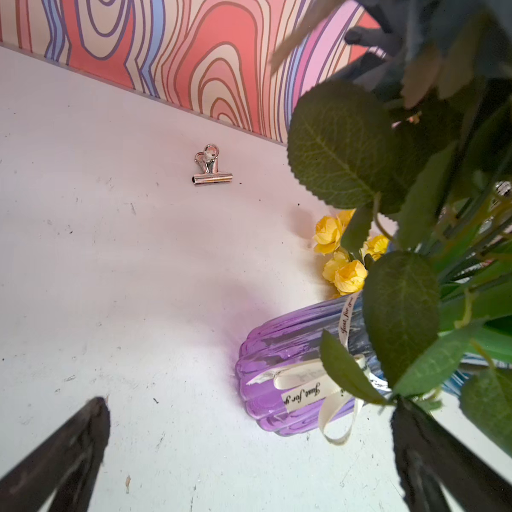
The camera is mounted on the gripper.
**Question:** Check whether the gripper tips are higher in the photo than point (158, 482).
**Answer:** Yes.

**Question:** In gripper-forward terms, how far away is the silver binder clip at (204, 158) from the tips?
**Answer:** Approximately 38.2 cm.

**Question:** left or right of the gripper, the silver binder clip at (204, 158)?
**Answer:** Left, no doubt.

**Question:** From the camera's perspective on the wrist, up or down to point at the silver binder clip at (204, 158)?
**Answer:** Up, in the camera frame.

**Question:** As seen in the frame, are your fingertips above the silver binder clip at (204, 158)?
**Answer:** No.

